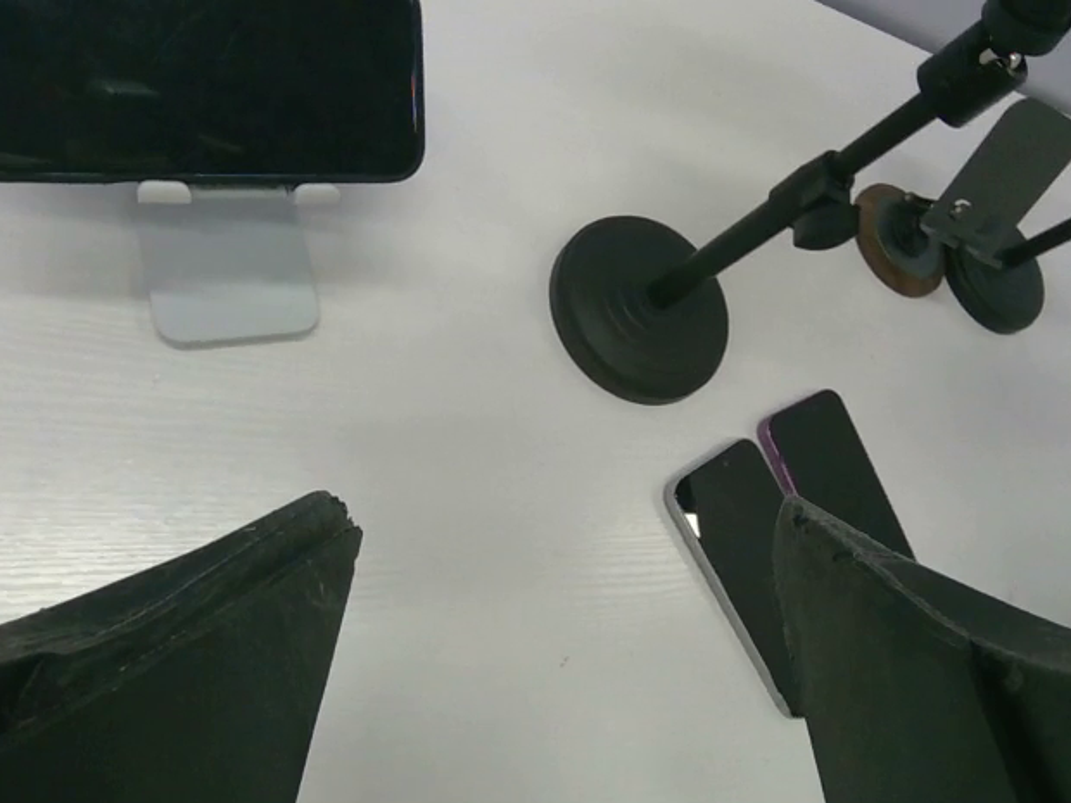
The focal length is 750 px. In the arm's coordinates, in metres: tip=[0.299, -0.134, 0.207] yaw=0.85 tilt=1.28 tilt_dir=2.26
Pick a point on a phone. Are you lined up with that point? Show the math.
Phone: at (82, 90)
Spot straight below the gripper: (360, 604)
Gap right in the image ≈ -0.120 m
Gap up in the image ≈ 0.138 m
Image right, in the arm's axes = (cos(yaw), sin(yaw)) = (cos(0.85), sin(0.85)) = (0.660, 0.751)
Image up, in the arm's axes = (-sin(yaw), cos(yaw)) = (-0.751, 0.660)
Move = gap right × image right + gap up × image up = -0.120 × (0.660, 0.751) + 0.138 × (-0.751, 0.660) = (-0.183, 0.001) m
Target = tip + move = (0.299, -0.134) + (-0.183, 0.001) = (0.116, -0.133) m
Length of the move = √((-0.183)² + 0.001²) = 0.183 m
Lined up (within 0.02 m)? 0.183 ≥ 0.02, so no
